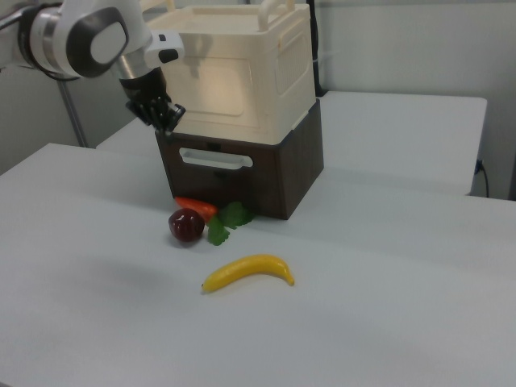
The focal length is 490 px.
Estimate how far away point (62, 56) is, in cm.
69.3
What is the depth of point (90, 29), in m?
0.687
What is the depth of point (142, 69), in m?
0.817
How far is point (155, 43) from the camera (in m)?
0.815
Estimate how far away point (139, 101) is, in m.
0.870
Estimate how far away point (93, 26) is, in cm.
69.0
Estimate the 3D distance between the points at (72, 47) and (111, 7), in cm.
9.2
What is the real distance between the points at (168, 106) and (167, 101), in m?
0.009
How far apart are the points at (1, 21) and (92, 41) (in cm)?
15.1
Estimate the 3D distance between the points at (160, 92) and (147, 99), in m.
0.027
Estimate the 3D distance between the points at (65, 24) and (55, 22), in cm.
2.0
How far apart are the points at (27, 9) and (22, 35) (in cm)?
4.6
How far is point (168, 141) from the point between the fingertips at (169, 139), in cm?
1.5
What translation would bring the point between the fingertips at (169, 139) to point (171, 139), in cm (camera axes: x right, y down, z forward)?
0.6, 0.2, -1.7
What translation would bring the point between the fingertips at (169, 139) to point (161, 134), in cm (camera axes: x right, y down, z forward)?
-1.2, -0.9, -2.3
